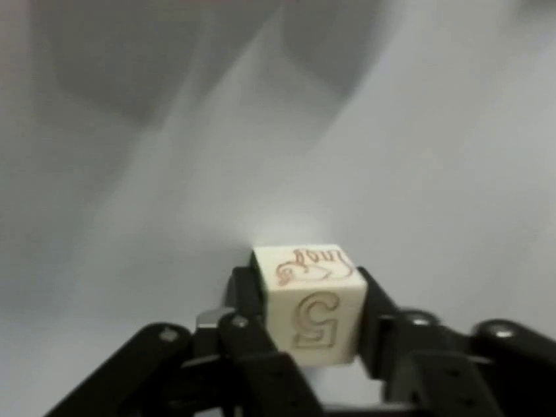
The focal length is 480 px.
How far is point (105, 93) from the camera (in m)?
0.137
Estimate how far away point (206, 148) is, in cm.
15.2
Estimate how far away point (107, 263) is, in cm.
15.8
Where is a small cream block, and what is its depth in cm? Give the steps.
Pixel: (313, 324)
Endpoints: (309, 245), (314, 367)
Apparent size = √((314 − 309)² + (367 − 245)²) = 122 px
Physical size ≈ 4.1 cm
Depth = focal length × physical size ÷ apparent size = 480 × 4.1 ÷ 122 = 16.1 cm
